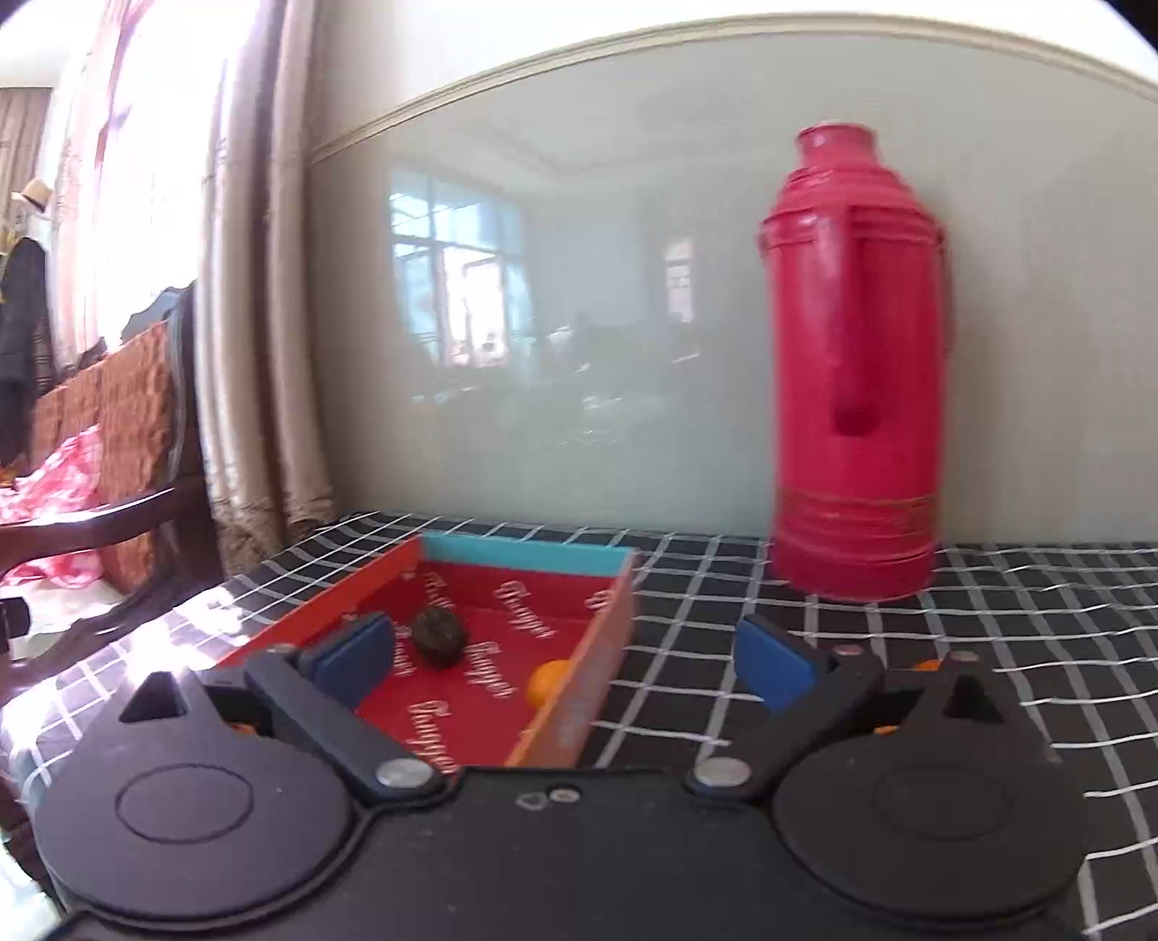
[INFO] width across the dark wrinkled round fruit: 4 centimeters
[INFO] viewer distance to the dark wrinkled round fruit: 32 centimeters
